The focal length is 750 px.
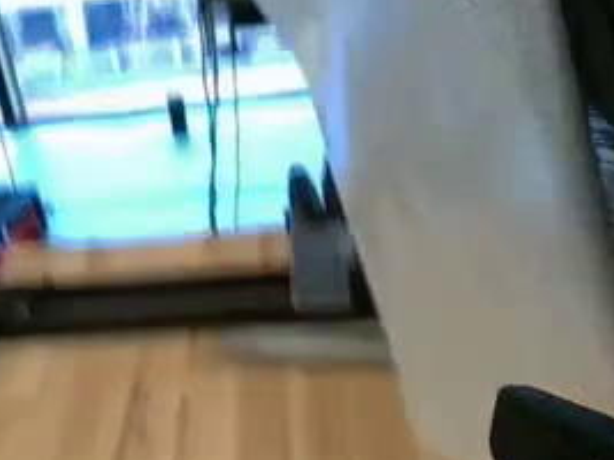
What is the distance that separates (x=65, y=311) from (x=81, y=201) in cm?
203.8

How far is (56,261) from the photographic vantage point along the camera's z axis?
0.767 metres

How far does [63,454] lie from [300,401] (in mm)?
185

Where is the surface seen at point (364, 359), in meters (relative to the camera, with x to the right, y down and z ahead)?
(0.043, 0.103, 0.604)

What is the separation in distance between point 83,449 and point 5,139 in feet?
9.811

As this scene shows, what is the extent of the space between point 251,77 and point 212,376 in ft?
9.072

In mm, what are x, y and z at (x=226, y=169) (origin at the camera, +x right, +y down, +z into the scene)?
(-305, -224, 2775)

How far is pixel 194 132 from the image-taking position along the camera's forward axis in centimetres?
310.4

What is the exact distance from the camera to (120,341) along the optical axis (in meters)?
0.645

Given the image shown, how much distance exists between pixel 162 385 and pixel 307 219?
0.813ft

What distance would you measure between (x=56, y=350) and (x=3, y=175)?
8.061ft

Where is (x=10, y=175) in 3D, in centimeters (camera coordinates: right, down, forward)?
(-118.7, -22.4, 285.2)

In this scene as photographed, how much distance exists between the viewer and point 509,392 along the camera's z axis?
0.111m

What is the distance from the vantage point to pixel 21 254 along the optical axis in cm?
78.7

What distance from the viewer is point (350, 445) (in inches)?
20.96

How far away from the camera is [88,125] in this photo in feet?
10.715

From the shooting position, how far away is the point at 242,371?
1.982 ft

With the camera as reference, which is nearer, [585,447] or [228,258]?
[585,447]

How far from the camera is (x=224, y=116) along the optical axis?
10.670ft
